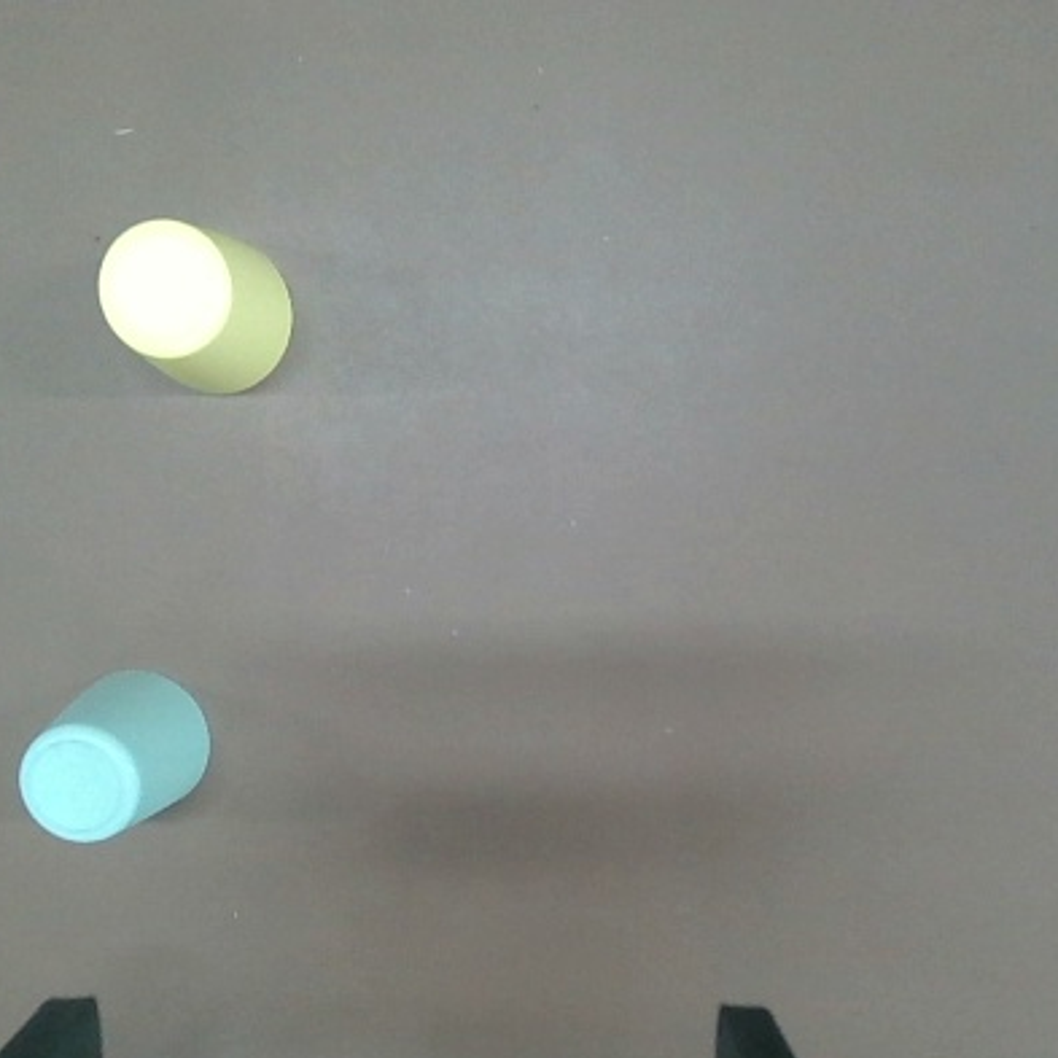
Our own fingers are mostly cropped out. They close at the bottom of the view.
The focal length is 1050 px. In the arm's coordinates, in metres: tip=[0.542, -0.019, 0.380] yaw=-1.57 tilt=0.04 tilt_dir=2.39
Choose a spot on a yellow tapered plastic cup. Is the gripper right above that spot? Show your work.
Yellow tapered plastic cup: at (192, 297)
Spot straight below the gripper: (480, 658)
Gap right in the picture ≈ -0.116 m
Gap up in the picture ≈ 0.168 m
Picture right, in the arm's axes = (cos(yaw), sin(yaw)) = (cos(-1.57), sin(-1.57)) = (0.001, -1.000)
Picture up, in the arm's axes = (-sin(yaw), cos(yaw)) = (1.000, 0.001)
Move = gap right × picture right + gap up × picture up = -0.116 × (0.001, -1.000) + 0.168 × (1.000, 0.001) = (0.168, 0.116) m
Target = tip + move = (0.542, -0.019) + (0.168, 0.116) = (0.710, 0.097) m
Distance to move = √(0.168² + 0.116²) = 0.204 m
Lined up (within 0.02 m)? 0.204 ≥ 0.02, so no
